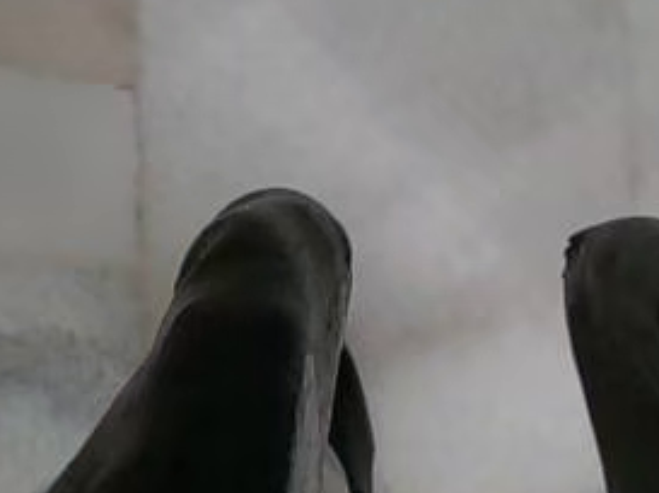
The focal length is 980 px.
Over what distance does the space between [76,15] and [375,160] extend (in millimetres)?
207

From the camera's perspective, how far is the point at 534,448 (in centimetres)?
61.1

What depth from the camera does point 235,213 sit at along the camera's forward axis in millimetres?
95

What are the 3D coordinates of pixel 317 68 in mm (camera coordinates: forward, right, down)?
(611, -7, -114)

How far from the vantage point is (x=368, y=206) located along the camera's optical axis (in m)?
0.61

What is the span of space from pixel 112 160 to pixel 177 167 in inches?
1.59

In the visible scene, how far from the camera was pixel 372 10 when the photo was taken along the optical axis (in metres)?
0.60

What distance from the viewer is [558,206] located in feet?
2.00

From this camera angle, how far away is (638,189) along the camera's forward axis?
60.7 centimetres

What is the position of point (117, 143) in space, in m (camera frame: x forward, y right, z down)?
(0.614, -0.132, -0.065)

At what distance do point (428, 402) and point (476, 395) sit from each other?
1.23 inches

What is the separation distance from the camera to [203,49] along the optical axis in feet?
1.99

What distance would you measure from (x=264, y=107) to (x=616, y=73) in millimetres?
230

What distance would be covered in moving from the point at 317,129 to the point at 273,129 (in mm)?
27

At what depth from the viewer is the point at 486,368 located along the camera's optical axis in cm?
61.1

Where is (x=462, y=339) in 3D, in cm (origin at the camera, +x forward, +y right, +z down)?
(61.2, 8.5, 5.9)

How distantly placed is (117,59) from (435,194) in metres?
0.22

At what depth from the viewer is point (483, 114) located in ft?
2.00
